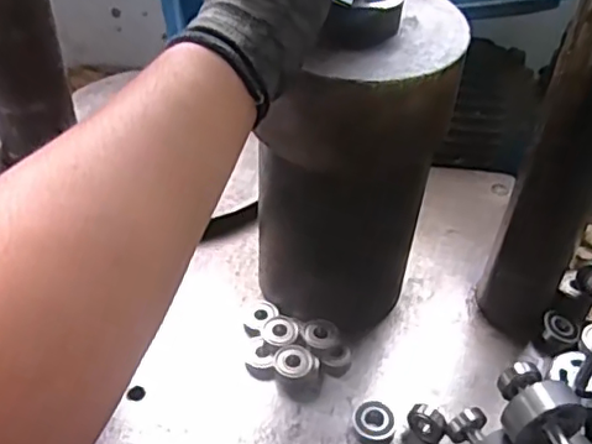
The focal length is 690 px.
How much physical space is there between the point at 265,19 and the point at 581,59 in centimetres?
21.3

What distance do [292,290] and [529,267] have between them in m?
0.20

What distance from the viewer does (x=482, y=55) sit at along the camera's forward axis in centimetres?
89.6

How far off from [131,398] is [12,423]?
0.33 metres

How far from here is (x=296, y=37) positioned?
362mm

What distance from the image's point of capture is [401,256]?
1.917 ft

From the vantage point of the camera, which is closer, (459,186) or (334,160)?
(334,160)

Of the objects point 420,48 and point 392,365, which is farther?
point 392,365

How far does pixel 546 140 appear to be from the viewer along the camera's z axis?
1.611 ft

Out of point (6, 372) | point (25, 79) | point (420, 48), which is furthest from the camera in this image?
point (25, 79)

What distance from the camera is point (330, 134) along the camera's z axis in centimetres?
43.3

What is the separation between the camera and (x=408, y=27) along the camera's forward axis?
0.46 m

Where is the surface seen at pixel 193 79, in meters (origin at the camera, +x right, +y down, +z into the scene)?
(-0.045, -0.063, 0.319)

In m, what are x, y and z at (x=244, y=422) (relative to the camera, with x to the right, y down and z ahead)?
(-0.039, 0.154, 0.522)

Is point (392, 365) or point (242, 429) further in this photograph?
point (392, 365)

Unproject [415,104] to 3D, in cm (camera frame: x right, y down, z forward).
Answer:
(7.5, -7.2, 43.1)

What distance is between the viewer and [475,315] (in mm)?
608

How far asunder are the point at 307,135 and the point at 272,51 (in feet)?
0.30

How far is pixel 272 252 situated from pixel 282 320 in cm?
5.7

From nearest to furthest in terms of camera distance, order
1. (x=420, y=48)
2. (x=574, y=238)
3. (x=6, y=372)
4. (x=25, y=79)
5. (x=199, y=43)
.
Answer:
(x=6, y=372) < (x=199, y=43) < (x=420, y=48) < (x=25, y=79) < (x=574, y=238)

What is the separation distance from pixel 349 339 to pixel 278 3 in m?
0.30

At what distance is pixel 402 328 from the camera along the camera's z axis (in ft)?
1.96

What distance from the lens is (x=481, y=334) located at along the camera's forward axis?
0.60 meters
